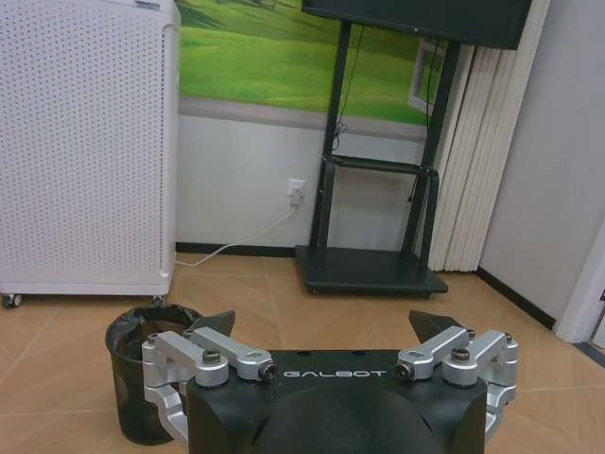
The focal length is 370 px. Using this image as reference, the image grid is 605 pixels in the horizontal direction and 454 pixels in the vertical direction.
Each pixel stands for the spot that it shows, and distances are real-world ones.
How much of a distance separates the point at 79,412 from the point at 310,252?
3.996ft

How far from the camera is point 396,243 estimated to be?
215.8 cm

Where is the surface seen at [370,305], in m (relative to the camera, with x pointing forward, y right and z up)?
(1.674, 0.293, -0.328)

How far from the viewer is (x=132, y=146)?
1.208 metres

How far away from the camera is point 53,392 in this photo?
99.3 cm

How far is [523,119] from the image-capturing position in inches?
73.63

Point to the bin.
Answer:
(139, 382)

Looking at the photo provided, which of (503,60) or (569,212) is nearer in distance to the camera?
(569,212)

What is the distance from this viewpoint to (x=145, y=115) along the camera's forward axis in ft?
3.887

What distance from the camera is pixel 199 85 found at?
5.479ft

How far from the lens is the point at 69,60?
108.8cm

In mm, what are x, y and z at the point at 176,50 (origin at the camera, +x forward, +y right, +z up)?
(1197, -417, 591)

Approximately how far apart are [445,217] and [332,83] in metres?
0.913

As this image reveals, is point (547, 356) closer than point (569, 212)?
Yes

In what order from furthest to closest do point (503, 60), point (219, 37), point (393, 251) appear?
point (393, 251)
point (503, 60)
point (219, 37)

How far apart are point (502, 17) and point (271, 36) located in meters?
0.986

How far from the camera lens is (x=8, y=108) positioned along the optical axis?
1.101 m

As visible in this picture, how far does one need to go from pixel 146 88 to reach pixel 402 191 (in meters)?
1.384
